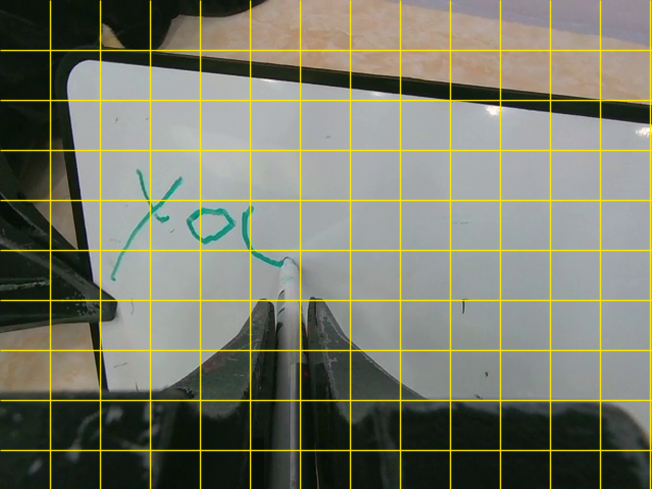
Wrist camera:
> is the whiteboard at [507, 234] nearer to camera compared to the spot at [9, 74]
Yes
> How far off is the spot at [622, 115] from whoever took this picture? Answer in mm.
151mm, roughly.
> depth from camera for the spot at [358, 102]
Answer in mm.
The depth is 167mm.
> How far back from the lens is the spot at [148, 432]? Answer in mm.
Around 33mm.
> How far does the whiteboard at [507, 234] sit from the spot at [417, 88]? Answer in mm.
I'd say 67mm.
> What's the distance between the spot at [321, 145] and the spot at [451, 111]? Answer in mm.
About 50mm apart.
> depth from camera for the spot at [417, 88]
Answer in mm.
Approximately 160mm.
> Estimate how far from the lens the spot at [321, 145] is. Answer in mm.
Roughly 176mm.
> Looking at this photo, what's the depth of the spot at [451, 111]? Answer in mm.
162mm from the camera.
